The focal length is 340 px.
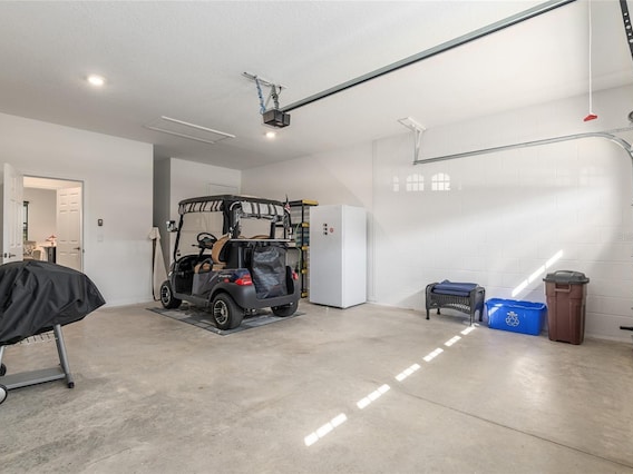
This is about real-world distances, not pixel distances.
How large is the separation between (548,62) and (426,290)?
311 centimetres

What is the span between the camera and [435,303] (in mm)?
5001

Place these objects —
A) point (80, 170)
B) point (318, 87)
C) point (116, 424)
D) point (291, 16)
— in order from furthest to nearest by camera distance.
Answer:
1. point (80, 170)
2. point (318, 87)
3. point (291, 16)
4. point (116, 424)

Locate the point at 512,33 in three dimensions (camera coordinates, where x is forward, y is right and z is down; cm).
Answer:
(301, 168, -175)

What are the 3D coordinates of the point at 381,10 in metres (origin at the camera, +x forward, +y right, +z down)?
(2.64, 0.50, -1.74)

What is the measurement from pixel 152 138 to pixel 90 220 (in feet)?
5.73

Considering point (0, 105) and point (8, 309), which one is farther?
point (0, 105)

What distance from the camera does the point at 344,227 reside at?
571 cm

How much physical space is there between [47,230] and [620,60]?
12.5 meters

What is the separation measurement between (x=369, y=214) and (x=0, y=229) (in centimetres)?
569

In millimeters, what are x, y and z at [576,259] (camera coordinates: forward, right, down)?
(4317, 3176, 280)

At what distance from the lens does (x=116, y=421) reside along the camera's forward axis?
2.14m

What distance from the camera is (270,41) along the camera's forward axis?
2988 millimetres

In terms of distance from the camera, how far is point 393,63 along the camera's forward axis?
312 cm

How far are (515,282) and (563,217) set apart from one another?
3.27 ft

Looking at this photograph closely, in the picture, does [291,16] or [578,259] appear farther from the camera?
[578,259]

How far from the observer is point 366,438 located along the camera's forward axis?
2.03 meters

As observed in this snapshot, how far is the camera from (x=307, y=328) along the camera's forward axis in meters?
4.46

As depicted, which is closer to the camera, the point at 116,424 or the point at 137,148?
the point at 116,424

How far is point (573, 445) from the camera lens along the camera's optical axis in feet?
6.62

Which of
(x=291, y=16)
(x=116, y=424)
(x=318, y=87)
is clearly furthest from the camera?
(x=318, y=87)

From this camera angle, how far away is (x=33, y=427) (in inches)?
80.7

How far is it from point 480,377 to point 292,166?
567 centimetres
